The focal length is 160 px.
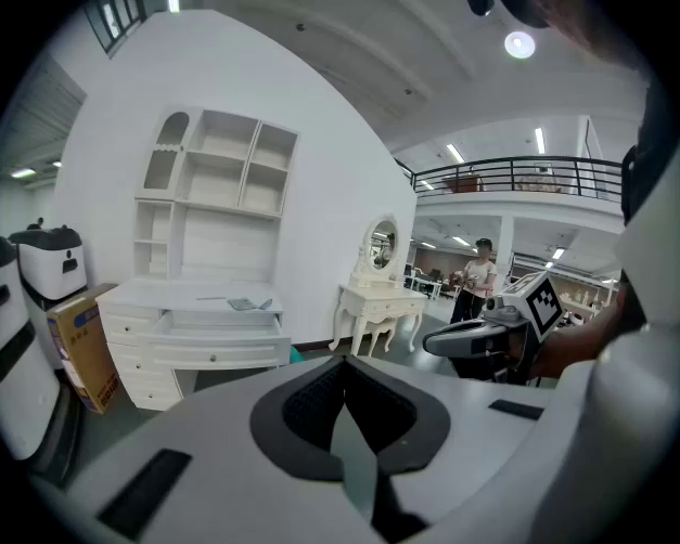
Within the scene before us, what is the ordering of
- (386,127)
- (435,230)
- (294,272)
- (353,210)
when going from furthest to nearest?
(435,230), (386,127), (353,210), (294,272)

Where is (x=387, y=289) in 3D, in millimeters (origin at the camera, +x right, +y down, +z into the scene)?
(535, 201, 1791)

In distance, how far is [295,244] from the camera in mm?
1381

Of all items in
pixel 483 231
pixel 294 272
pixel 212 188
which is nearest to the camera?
pixel 212 188

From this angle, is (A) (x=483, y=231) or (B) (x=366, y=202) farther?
(A) (x=483, y=231)

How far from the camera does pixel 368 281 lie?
1.700m

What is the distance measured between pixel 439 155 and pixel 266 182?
4.510m

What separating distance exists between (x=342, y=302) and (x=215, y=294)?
1.150 m

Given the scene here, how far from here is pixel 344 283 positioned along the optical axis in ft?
5.678

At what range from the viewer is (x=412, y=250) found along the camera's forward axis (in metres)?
5.373

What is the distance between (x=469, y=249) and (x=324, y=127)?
19.359ft

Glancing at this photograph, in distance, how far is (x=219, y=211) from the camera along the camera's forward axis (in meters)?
1.030

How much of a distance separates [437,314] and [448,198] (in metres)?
2.866

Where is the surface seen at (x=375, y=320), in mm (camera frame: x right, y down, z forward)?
(327, 443, 1446)

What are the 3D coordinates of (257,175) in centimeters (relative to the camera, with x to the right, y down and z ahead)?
(-62.1, -73.6, 106.6)

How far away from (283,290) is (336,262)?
580mm

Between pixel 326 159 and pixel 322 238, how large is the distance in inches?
29.40

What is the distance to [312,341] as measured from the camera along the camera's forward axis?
167.7 centimetres

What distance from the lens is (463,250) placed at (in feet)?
16.259

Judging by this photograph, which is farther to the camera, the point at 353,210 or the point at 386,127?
the point at 386,127

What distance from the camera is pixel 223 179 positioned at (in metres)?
0.985

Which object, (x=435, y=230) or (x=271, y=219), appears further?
(x=435, y=230)

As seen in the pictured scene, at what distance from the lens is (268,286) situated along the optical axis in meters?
1.180
